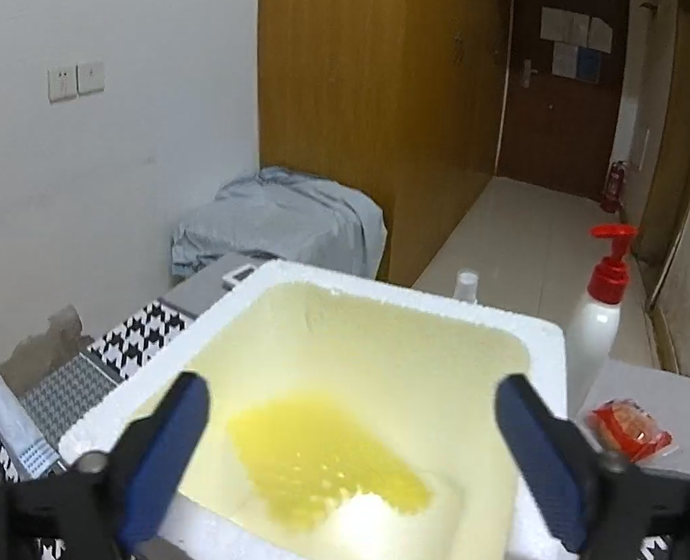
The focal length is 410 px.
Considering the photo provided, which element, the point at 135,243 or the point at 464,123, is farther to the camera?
the point at 464,123

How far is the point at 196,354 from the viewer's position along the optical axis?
180 millimetres

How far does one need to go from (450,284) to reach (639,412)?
1694 mm

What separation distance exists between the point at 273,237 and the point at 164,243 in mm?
415

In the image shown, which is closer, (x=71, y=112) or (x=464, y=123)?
(x=71, y=112)

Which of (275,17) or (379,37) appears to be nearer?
(379,37)

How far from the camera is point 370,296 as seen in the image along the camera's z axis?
0.739 feet

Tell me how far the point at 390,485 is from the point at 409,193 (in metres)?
1.39

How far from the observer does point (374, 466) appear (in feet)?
0.85

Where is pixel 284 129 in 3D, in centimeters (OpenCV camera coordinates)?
(-23.1, -57.5, 148.8)

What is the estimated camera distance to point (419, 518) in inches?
9.11

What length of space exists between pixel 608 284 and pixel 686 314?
1.62 meters

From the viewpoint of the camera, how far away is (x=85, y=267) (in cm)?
103.0

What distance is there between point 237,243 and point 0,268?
695 millimetres

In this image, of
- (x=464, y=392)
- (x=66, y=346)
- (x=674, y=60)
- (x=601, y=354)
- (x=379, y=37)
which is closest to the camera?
(x=464, y=392)

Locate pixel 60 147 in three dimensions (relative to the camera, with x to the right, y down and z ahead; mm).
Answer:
(-747, -339, 845)

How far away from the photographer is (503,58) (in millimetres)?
2816

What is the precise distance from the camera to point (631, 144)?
109.57 inches

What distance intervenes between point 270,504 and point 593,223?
3.24 metres

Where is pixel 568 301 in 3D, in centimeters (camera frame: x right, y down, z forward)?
(112.5, 11.6, 186.2)

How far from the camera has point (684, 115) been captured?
168.2 cm

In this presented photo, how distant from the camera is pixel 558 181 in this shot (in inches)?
130.36

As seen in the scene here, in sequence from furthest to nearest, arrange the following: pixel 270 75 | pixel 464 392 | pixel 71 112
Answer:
1. pixel 270 75
2. pixel 71 112
3. pixel 464 392
